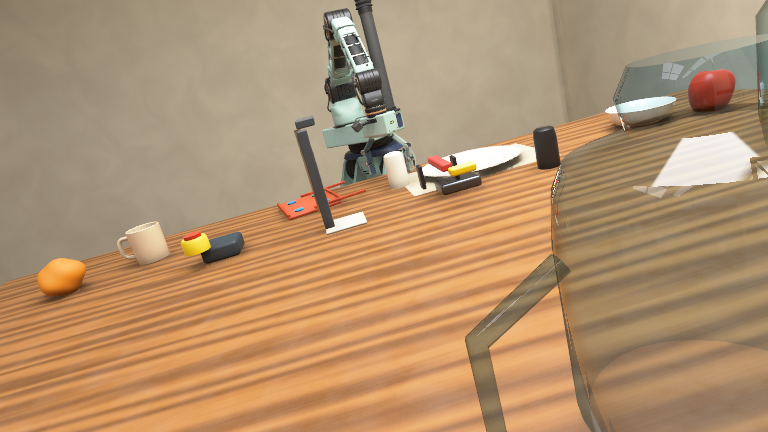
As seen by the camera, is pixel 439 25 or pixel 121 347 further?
pixel 439 25

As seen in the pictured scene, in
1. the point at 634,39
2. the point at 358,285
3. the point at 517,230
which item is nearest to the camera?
the point at 358,285

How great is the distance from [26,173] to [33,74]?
85.1 cm

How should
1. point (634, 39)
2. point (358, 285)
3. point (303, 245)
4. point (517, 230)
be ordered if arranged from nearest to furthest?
point (358, 285) < point (517, 230) < point (303, 245) < point (634, 39)

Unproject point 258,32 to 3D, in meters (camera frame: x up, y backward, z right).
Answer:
(1.598, -4.103, -1.093)

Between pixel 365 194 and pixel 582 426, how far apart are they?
3.467ft

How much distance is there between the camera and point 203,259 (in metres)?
1.117

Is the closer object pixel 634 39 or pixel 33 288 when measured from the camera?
pixel 33 288

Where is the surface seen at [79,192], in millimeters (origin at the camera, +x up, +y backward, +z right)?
(210, -4210, -2721)

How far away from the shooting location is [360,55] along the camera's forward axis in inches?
55.94

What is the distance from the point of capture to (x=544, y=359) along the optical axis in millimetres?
489

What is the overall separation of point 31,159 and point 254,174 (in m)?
1.877

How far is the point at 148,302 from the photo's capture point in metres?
0.972

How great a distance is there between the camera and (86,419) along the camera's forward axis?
603 millimetres

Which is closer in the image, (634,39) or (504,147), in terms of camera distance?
(504,147)

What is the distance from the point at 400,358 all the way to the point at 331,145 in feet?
5.020

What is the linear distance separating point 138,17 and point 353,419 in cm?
442.3

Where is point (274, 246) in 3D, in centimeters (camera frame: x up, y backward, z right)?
(-7.3, -112.6, -26.2)

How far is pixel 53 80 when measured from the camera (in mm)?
3962

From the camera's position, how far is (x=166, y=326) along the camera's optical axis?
2.714ft

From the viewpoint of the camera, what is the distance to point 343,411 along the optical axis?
0.491m

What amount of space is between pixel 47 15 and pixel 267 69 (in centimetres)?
177.4

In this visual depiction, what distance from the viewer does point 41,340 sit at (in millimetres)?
919
